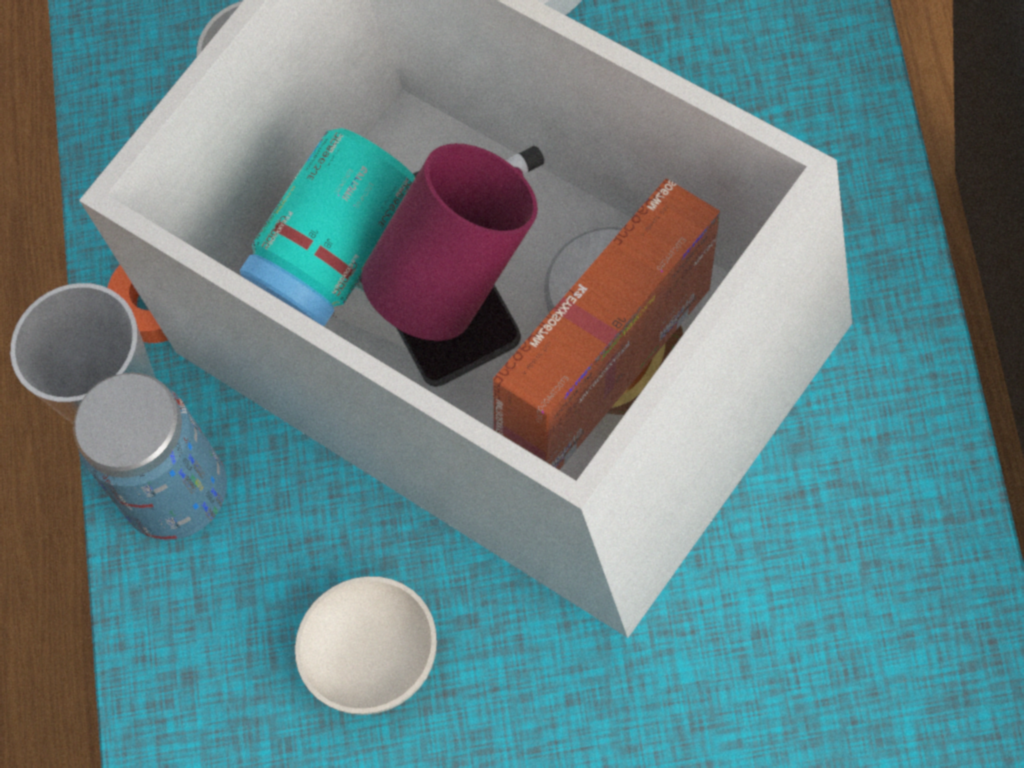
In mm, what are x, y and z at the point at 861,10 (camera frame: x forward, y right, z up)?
(1847, 244, 260)

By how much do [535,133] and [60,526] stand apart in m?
1.007

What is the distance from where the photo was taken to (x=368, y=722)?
1686mm

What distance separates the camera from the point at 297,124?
1775 millimetres

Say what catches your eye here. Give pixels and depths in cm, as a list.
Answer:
- mug [444,250]: 158.9 cm
- jar [149,456]: 165.4 cm

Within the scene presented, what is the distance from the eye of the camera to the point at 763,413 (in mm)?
1684

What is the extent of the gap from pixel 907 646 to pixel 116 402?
51.9cm

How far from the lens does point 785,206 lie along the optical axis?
154.4 cm

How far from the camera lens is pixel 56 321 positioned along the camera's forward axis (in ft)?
5.768

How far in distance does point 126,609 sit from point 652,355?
391 millimetres

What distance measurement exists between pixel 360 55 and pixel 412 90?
0.075 meters

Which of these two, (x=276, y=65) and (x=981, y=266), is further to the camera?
(x=981, y=266)

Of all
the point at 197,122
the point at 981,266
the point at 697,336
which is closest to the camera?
the point at 697,336

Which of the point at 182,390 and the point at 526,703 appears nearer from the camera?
the point at 526,703

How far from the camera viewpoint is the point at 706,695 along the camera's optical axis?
1658mm

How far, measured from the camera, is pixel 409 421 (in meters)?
1.566

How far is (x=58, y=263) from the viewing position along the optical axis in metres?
2.751

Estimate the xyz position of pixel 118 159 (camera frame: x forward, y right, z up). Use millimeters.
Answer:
(1630, -242, 138)
